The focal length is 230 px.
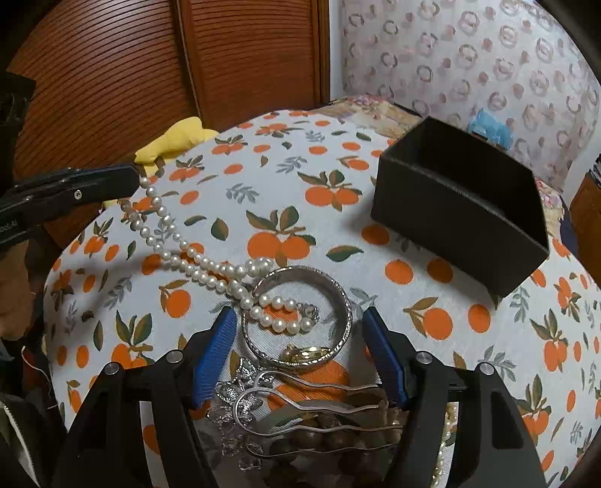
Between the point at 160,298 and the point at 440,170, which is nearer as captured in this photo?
the point at 160,298

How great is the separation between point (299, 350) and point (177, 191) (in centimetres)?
20.5

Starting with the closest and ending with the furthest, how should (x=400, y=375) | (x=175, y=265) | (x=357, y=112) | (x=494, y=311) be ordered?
(x=400, y=375) → (x=494, y=311) → (x=175, y=265) → (x=357, y=112)

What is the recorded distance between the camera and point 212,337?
0.087 meters

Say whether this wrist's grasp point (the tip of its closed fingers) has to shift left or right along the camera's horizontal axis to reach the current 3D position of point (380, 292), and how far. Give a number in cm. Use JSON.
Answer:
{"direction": "right", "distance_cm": 4.9}

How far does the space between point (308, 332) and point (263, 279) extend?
4.3 cm

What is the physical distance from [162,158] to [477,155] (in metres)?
0.634

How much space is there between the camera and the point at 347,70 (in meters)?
1.609

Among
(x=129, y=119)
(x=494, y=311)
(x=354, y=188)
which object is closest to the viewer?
(x=494, y=311)

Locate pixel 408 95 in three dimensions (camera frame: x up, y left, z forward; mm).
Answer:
(1332, -918, 1460)

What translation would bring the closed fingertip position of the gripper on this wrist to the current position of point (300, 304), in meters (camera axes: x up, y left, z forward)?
(0.006, 0.001, 0.007)

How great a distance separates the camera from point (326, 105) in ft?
3.492

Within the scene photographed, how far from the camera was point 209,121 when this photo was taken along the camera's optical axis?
719 millimetres

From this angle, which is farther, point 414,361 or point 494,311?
point 494,311

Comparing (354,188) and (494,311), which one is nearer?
(494,311)

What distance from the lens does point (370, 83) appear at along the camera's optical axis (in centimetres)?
158.7

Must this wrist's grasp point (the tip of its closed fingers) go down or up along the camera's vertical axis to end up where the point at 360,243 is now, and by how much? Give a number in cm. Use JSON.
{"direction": "up", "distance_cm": 4.4}

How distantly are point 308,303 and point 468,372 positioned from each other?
9.6 cm

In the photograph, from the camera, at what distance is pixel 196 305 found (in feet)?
0.456

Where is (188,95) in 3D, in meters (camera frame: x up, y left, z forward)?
(0.568, 0.398, 0.617)

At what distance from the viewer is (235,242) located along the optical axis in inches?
6.64

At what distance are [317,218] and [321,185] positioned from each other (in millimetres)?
42

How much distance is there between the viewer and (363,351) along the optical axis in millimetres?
116

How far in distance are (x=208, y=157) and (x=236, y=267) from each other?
183 mm

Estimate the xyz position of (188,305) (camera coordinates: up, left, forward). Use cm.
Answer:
(-3.5, 7.4, 13.9)

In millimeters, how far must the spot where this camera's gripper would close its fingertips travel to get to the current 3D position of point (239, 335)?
38

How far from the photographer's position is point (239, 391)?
0.342ft
